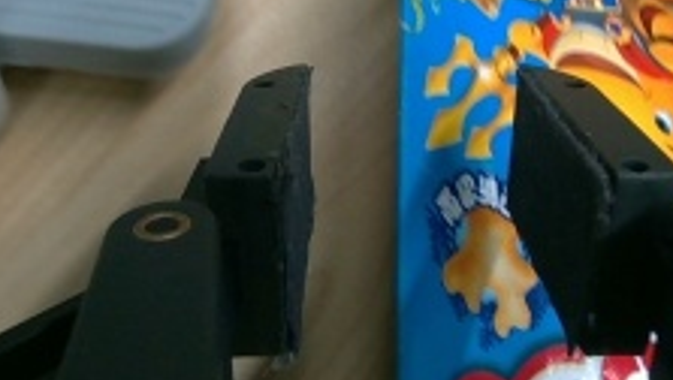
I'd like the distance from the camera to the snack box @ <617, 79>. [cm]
Approximately 13.8 cm.
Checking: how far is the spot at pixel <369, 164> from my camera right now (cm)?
About 14.6 cm.
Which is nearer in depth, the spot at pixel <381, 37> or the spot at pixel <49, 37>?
The spot at pixel <49, 37>.
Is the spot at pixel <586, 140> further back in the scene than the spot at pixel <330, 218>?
No
